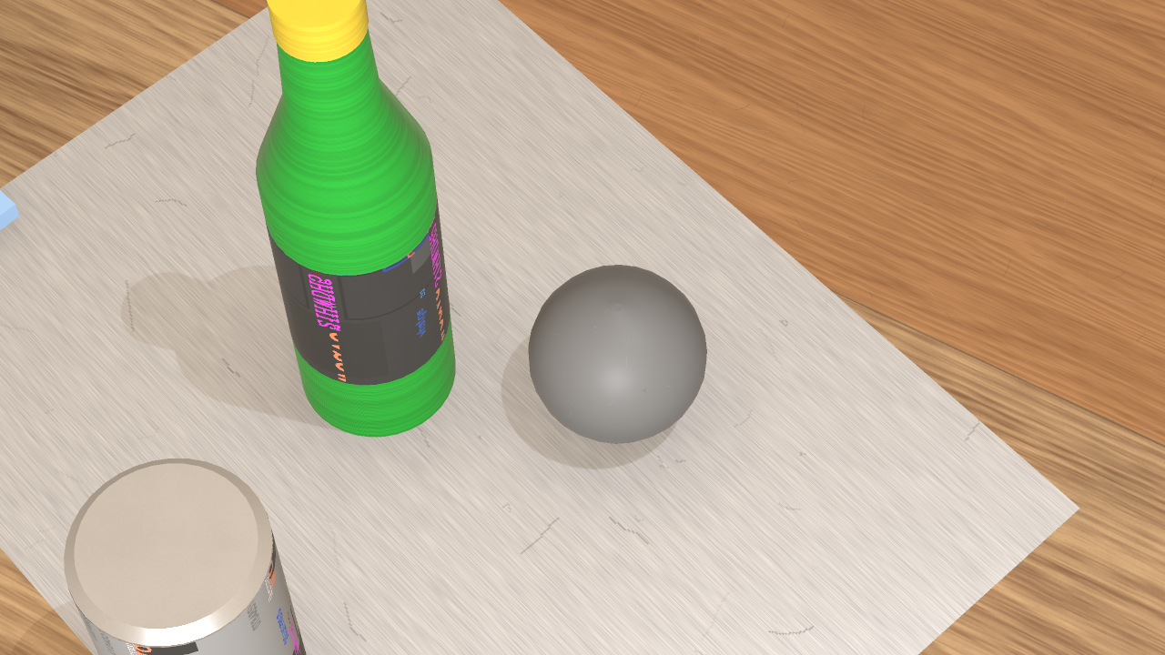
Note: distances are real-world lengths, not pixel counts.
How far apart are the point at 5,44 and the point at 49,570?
251mm

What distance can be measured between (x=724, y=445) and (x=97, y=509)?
0.839 ft

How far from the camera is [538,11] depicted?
7.210 ft

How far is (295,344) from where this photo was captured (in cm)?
88.2

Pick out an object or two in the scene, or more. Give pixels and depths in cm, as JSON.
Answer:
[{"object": "bottle", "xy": [354, 227], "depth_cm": 79.0}]

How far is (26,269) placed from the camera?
3.120ft

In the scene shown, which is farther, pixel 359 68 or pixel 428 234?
pixel 428 234

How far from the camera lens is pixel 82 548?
75.1 centimetres

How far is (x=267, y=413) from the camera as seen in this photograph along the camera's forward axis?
3.004 ft

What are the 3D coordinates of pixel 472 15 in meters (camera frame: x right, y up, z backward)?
(-0.047, 0.133, -1.016)

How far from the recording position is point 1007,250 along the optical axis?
2055mm

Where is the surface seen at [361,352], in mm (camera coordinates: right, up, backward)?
(-79, -9, -855)

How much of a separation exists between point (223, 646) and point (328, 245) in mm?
139

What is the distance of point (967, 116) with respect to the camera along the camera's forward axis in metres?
2.130

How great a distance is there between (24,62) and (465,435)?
0.863 ft

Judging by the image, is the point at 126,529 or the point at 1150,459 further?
the point at 1150,459

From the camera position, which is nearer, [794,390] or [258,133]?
[794,390]

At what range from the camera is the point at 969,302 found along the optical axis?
2.029 m
